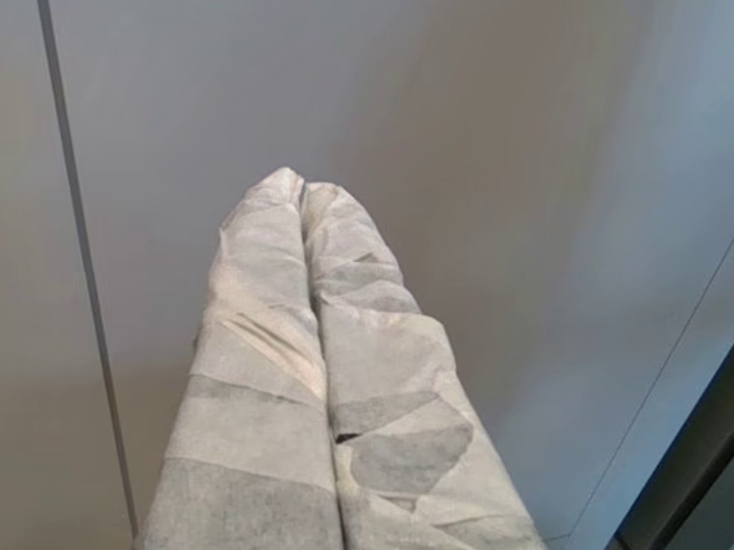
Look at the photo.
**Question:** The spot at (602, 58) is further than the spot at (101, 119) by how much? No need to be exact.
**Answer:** 90 millimeters

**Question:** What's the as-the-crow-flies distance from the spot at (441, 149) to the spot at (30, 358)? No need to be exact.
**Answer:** 271 millimeters

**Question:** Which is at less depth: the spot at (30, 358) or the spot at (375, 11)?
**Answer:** the spot at (375, 11)

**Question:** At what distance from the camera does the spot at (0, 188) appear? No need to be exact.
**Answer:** 375 millimeters

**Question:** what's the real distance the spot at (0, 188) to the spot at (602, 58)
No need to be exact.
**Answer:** 326 millimeters

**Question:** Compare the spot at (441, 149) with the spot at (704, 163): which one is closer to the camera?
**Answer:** the spot at (441, 149)

